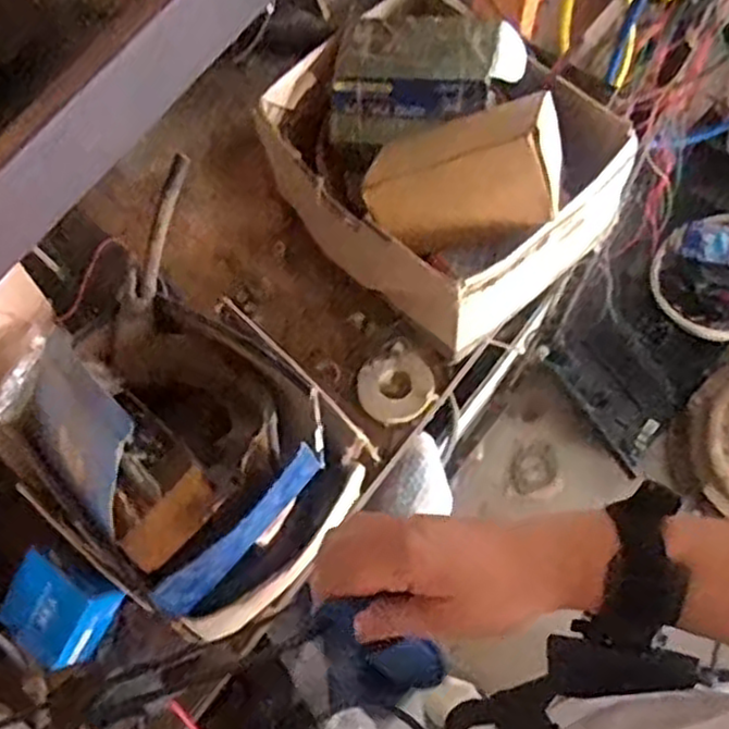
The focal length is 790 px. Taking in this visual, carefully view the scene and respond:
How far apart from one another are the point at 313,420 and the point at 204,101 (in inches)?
22.51

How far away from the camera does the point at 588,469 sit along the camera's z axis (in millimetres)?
1432

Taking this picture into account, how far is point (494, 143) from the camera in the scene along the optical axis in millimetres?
737

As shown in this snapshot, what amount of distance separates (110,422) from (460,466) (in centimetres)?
88.8

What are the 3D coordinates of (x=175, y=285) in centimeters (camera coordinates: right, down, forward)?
(-23.5, -9.3, 99.1)

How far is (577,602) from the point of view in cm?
39.8

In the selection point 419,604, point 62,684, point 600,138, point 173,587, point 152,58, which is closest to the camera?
point 152,58

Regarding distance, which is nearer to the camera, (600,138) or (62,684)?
(62,684)

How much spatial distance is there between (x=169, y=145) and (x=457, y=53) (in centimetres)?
40.9

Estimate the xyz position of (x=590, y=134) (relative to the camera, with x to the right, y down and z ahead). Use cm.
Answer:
(22.6, -22.6, 84.4)

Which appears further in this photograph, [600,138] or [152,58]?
[600,138]

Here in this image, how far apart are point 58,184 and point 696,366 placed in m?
1.37

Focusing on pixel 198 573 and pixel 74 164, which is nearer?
pixel 74 164

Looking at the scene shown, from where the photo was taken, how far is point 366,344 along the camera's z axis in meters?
0.90

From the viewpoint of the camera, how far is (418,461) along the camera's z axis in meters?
1.14

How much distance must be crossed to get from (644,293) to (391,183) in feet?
2.71

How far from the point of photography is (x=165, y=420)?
749 mm

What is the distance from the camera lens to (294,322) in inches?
36.57

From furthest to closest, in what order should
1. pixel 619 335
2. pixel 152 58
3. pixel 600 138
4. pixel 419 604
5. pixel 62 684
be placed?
pixel 619 335
pixel 600 138
pixel 62 684
pixel 419 604
pixel 152 58

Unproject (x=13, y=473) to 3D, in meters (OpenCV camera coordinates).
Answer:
(-0.380, 0.119, 0.831)

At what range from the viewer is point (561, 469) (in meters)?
1.43

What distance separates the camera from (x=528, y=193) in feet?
2.52

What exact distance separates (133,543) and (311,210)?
39.1 centimetres
